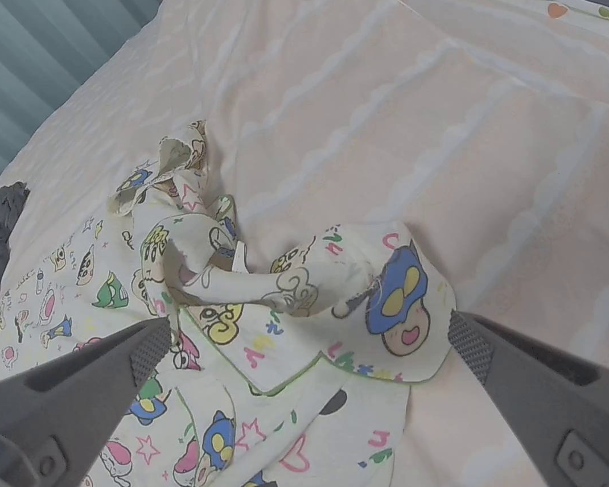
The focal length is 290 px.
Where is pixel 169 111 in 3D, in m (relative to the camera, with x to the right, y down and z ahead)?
(-0.196, -0.182, 0.368)

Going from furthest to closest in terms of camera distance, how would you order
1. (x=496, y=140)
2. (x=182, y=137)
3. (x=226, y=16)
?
(x=226, y=16) > (x=182, y=137) > (x=496, y=140)

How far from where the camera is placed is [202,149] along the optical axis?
0.269 m

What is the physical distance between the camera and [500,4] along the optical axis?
23.3cm

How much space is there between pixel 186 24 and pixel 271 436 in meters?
0.532

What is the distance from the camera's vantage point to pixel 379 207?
20.1 cm

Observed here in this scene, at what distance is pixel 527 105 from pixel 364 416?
22.9 centimetres

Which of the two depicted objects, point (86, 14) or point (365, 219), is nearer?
point (365, 219)

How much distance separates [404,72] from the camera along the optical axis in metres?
0.222

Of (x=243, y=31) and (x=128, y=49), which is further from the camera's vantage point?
(x=128, y=49)

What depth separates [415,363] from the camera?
146 mm

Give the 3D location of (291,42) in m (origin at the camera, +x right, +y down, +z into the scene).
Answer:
(-0.014, -0.218, 0.275)

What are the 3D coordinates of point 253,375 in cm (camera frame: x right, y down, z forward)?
(-2.7, 7.2, 15.8)

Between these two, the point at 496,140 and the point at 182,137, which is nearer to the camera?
the point at 496,140

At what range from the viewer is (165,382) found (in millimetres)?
194

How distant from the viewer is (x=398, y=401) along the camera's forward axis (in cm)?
15.1

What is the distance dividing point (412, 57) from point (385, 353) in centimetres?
24.2

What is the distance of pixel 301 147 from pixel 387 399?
0.649 ft

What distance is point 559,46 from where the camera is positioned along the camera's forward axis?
182mm

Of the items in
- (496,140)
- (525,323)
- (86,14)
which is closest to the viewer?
(525,323)

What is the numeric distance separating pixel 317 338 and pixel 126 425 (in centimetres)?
18.9

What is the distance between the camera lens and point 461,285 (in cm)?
16.1

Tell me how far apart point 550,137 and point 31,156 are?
1.285 meters
